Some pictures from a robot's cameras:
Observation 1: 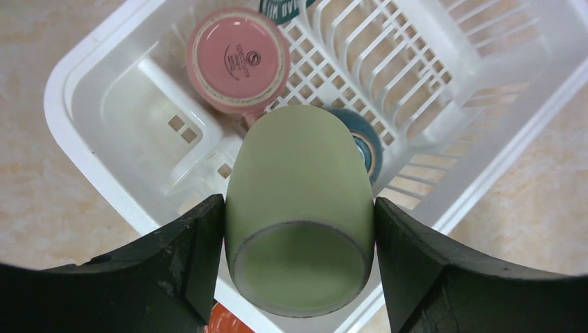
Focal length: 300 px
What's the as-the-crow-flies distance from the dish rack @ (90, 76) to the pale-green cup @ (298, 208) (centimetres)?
20.0
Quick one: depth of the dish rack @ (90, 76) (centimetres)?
21.6
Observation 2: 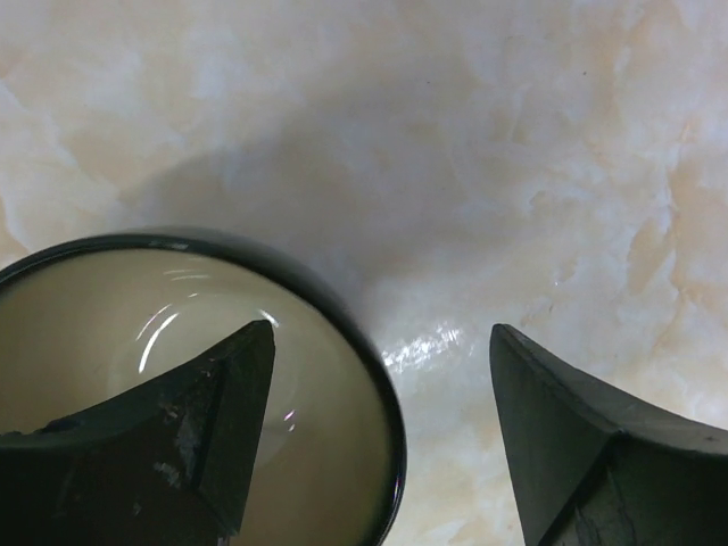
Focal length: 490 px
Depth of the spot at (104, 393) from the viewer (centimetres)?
17.5
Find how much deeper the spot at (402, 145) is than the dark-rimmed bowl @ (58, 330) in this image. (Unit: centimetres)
2.2
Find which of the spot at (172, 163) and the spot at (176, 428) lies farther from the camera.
spot at (172, 163)
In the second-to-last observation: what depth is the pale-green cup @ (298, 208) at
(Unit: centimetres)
11.2
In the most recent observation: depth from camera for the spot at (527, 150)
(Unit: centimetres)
17.0
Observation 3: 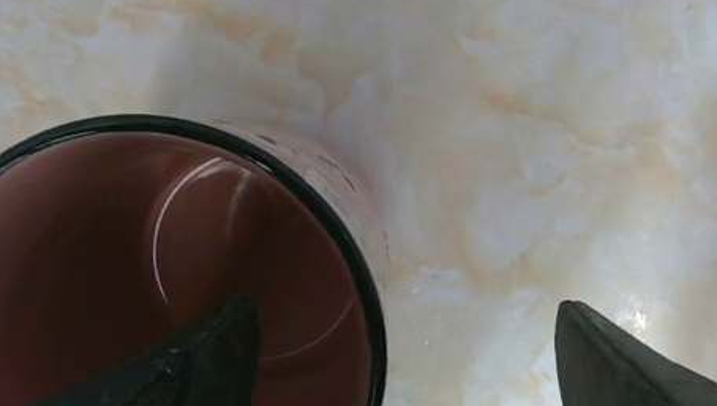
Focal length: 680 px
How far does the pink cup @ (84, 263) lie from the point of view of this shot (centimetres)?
18.3
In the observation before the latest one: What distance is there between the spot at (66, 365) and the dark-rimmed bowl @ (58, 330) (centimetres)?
1.6
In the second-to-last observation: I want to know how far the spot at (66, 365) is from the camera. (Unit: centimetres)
15.6
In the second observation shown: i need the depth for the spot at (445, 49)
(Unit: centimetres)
16.0
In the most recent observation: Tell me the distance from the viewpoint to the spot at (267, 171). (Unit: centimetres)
11.8
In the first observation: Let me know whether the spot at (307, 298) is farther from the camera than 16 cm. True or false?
False
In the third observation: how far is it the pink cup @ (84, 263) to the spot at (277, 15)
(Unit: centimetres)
10.2
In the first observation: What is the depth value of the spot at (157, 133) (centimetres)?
35.6
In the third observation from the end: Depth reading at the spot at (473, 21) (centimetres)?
40.1
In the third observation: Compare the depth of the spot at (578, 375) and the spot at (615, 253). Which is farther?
spot at (615, 253)
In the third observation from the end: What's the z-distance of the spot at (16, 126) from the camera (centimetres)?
33.0
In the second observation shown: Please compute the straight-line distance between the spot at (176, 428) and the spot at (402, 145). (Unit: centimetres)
12.0
